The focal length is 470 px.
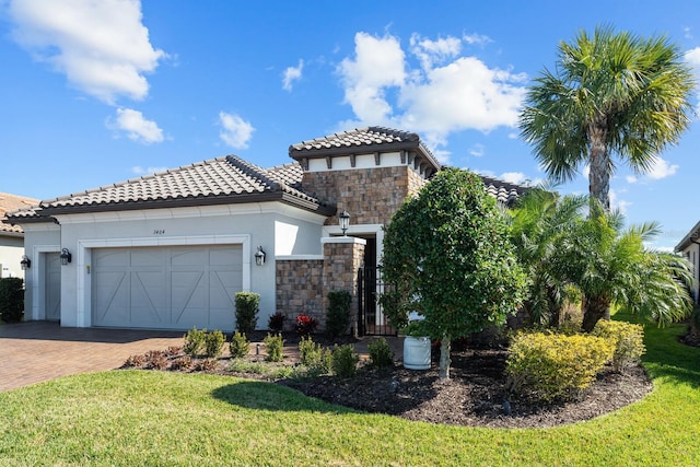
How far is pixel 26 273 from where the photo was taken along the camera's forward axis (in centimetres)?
1770

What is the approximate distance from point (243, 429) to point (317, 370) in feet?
8.07

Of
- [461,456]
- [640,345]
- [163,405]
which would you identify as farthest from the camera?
[640,345]

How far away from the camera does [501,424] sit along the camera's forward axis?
5949 mm

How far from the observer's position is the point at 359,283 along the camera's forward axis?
12555mm

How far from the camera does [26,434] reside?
555 centimetres

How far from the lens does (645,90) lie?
13.6 m

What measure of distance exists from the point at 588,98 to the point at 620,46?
2.24 m

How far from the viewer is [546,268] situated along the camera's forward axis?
32.3 ft

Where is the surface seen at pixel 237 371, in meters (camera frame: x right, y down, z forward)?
(-2.00, 2.46, 8.44)

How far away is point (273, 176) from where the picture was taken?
55.9ft

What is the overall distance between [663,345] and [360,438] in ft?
34.8

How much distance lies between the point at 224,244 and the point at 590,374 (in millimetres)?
9949

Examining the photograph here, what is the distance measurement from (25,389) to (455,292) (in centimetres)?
674

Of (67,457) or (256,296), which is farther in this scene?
(256,296)

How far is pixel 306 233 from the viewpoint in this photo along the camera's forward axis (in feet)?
48.3

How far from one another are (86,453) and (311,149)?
36.9 feet

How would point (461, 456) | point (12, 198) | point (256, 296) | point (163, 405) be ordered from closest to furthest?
point (461, 456) → point (163, 405) → point (256, 296) → point (12, 198)

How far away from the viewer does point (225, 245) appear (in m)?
13.7

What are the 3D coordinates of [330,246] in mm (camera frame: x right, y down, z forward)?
(-507, 348, 12516)

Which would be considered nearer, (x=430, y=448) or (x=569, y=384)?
(x=430, y=448)

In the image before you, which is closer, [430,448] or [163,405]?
[430,448]

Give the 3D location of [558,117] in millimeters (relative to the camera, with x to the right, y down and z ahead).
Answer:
(6129, -3410, 13898)
